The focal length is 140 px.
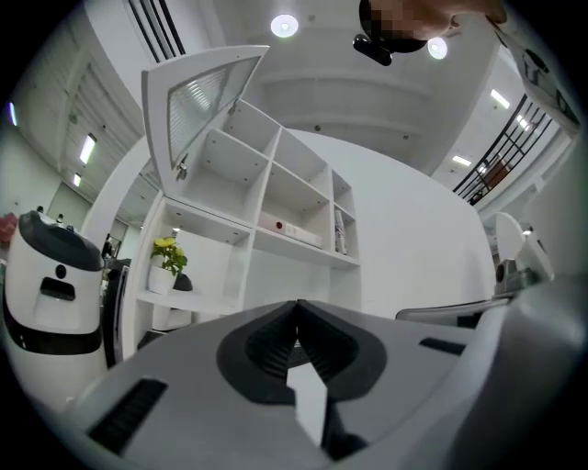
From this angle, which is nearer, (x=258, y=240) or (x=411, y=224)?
(x=258, y=240)

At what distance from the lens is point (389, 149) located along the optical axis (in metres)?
4.054

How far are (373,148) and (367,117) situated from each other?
118.5 cm

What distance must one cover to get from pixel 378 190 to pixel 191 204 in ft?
5.038

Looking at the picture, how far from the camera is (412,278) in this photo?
3.032ft

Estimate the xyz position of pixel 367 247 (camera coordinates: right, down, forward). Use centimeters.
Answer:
(59.0, 10.5, 105.6)

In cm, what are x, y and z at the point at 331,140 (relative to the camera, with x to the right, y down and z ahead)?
(52.9, -136.3, 175.7)

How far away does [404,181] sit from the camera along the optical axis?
1.337m

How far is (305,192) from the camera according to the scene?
0.731m

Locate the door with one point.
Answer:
(198, 100)

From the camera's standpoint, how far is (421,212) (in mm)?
1151

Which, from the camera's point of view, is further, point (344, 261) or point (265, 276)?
point (265, 276)

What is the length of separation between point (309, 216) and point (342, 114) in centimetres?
462.7

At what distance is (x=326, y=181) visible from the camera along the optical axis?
85.9 cm

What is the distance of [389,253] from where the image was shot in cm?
102.2

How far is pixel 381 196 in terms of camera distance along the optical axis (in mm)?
1241

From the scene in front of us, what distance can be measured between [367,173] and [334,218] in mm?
1051
